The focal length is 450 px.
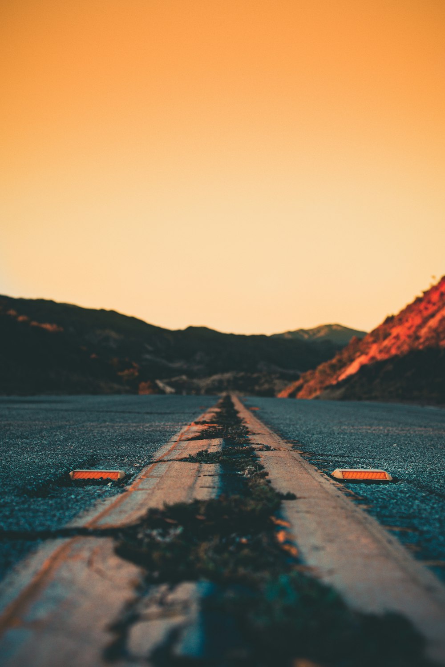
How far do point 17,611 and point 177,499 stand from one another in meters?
1.72

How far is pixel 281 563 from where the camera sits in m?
2.23

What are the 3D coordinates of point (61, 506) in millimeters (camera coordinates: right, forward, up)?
(-1196, 3340, -1289)

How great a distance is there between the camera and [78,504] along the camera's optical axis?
11.2 feet

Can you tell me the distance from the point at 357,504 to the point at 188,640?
2.26 meters

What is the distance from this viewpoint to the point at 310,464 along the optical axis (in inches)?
202

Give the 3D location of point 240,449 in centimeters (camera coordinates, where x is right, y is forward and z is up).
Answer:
(25, 607, -157)

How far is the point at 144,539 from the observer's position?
255cm

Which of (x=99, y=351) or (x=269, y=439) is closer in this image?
(x=269, y=439)

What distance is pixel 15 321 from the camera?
3891 centimetres

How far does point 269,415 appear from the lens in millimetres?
14320

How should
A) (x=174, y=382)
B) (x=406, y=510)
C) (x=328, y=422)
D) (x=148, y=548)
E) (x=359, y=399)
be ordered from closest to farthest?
1. (x=148, y=548)
2. (x=406, y=510)
3. (x=328, y=422)
4. (x=359, y=399)
5. (x=174, y=382)

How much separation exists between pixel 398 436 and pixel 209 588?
7.70m

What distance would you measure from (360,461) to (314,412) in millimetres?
10674

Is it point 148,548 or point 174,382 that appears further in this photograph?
point 174,382

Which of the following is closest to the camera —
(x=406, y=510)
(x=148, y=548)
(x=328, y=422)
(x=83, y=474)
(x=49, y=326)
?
(x=148, y=548)

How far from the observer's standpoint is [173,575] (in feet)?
6.81

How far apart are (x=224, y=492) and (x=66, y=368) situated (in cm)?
3600

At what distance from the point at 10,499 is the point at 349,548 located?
2.60 meters

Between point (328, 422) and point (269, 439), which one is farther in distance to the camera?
point (328, 422)

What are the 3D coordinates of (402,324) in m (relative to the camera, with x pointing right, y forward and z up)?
(17.13, 42.75, 0.87)

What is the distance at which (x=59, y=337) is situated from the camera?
4338 centimetres

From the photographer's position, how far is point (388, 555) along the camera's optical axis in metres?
2.32
